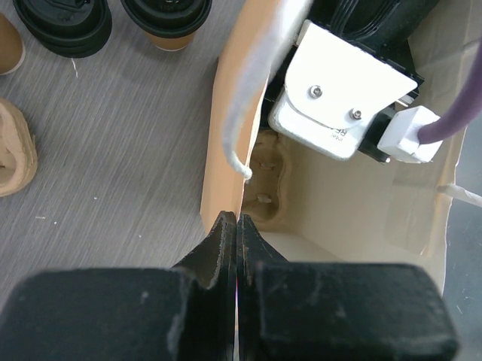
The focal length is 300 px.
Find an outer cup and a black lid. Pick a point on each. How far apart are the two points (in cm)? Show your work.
Outer cup: at (12, 50), depth ≈ 30.8 cm
Black lid: at (163, 18), depth ≈ 26.7 cm
Difference in the image plane ≈ 17.0 cm
Depth difference = 30.8 − 26.7 = 4.1 cm
Straight-line distance = √(difference in the image plane² + depth difference²) = √(17.0² + 4.1²) = 17.5 cm
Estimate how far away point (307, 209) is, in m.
0.328
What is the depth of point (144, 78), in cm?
36.5
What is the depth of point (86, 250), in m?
0.370
